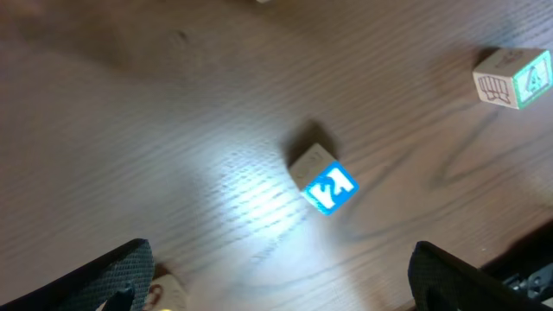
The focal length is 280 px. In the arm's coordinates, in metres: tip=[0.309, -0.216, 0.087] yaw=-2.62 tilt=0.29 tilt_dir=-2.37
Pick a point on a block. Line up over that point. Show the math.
Block: at (511, 76)
Spot straight below the gripper: (235, 152)
Offset right in the image: about 0.176 m
Offset up in the image: about 0.050 m
Image right, in the arm's axes = (cos(yaw), sin(yaw)) = (cos(-2.62), sin(-2.62)) = (-0.867, -0.498)
Image up, in the arm's axes = (-sin(yaw), cos(yaw)) = (0.498, -0.867)
Move = offset right * image right + offset up * image up = 0.176 * (-0.867, -0.498) + 0.050 * (0.498, -0.867) = (-0.128, -0.131) m
New position = tip + move = (0.309, -0.216) + (-0.128, -0.131) = (0.181, -0.347) m
Length of the move = sqrt((-0.128)^2 + (-0.131)^2) = 0.183 m
Lined up to begin with (within 0.02 m)? 0.183 >= 0.02, so no
